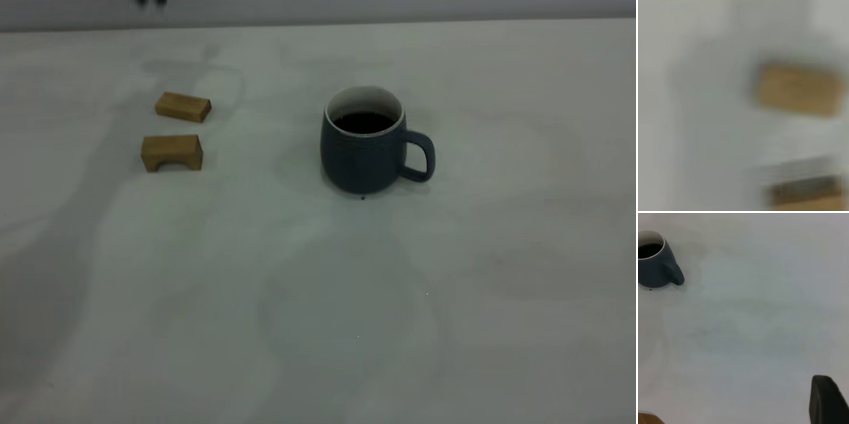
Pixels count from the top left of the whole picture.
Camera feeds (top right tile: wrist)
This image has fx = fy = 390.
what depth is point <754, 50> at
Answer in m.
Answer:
0.281 m
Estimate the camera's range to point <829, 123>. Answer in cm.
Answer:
29.4 cm
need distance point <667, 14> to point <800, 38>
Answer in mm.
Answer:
94 mm
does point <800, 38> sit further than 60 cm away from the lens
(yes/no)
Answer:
no
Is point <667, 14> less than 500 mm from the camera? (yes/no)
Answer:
yes
